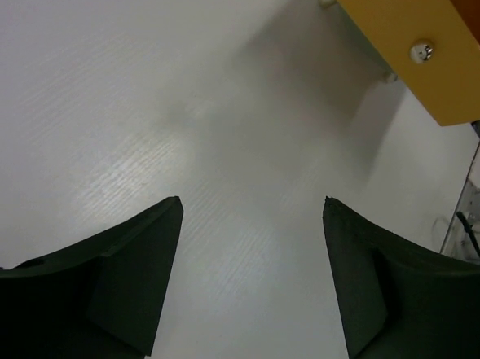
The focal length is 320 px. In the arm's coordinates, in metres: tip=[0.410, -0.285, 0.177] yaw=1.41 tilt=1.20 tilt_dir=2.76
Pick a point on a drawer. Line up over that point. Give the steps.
Drawer: pixel (401, 8)
Going straight down, the gripper lands at: (166, 229)
Error right in the picture ~ 0.165 m
Error up in the picture ~ 0.197 m
Picture right, in the arm's axes = (cos(yaw), sin(yaw)) = (cos(1.41), sin(1.41)) = (0.160, 0.987)
Picture up, in the arm's axes = (-sin(yaw), cos(yaw)) = (-0.987, 0.160)
Move = error right * picture right + error up * picture up = 0.165 * (0.160, 0.987) + 0.197 * (-0.987, 0.160) = (-0.168, 0.194) m
Goal = tip + move = (0.410, -0.285) + (-0.168, 0.194) = (0.242, -0.091) m
Length of the move = sqrt((-0.168)**2 + 0.194**2) = 0.257 m
Lined up before moving (within 0.02 m)? 0.257 >= 0.02, so no
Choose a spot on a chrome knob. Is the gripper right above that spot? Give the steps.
Chrome knob: pixel (420, 53)
Going straight down, the gripper lands at: (166, 229)
Error right in the picture ~ 0.195 m
Error up in the picture ~ 0.163 m
Picture right, in the arm's axes = (cos(yaw), sin(yaw)) = (cos(1.41), sin(1.41)) = (0.160, 0.987)
Picture up, in the arm's axes = (-sin(yaw), cos(yaw)) = (-0.987, 0.160)
Move = error right * picture right + error up * picture up = 0.195 * (0.160, 0.987) + 0.163 * (-0.987, 0.160) = (-0.130, 0.219) m
Goal = tip + move = (0.410, -0.285) + (-0.130, 0.219) = (0.280, -0.066) m
Length of the move = sqrt((-0.130)**2 + 0.219**2) = 0.255 m
Lined up (within 0.02 m)? 0.255 >= 0.02, so no
